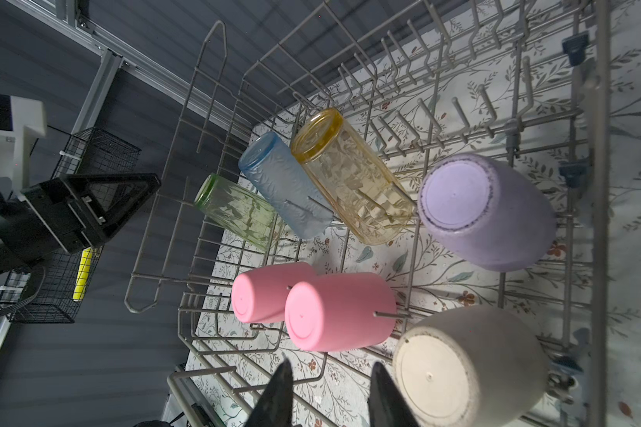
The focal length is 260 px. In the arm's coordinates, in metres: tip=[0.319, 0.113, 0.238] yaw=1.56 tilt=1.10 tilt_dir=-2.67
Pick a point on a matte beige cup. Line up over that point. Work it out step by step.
Matte beige cup: at (472, 371)
Spot straight below the gripper: (429, 372)
Error right in the image ≈ 0.022 m
Error up in the image ≈ 0.001 m
Image right, in the arm's axes = (cos(yaw), sin(yaw)) = (cos(1.56), sin(1.56)) = (0.011, 1.000)
Image up, in the arm's axes = (-sin(yaw), cos(yaw)) = (-1.000, 0.011)
Move = error right × image right + error up × image up = 0.022 × (0.011, 1.000) + 0.001 × (-1.000, 0.011) = (-0.001, 0.022) m
Target = tip + move = (0.319, 0.113) + (-0.001, 0.022) = (0.318, 0.135) m
Length of the move = √((-0.001)² + 0.022²) = 0.022 m
Lined up before the move (within 0.02 m)? 0.022 ≥ 0.02, so no
